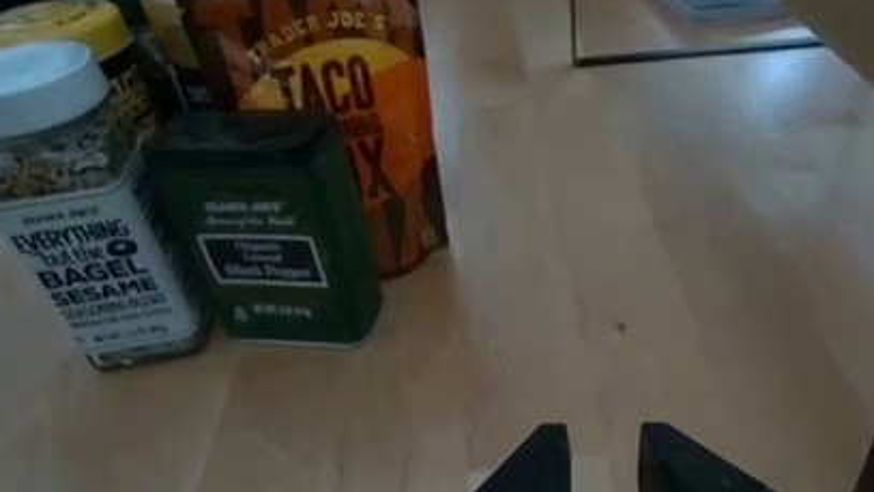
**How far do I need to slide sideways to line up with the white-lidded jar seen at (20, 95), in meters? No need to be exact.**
From here, 0.16 meters left.

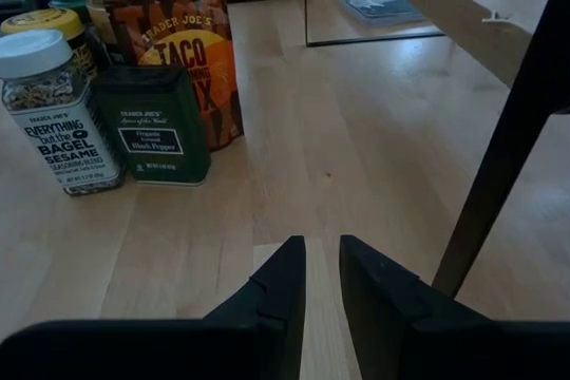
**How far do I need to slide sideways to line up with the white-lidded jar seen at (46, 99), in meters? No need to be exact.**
From here, 0.16 meters left.

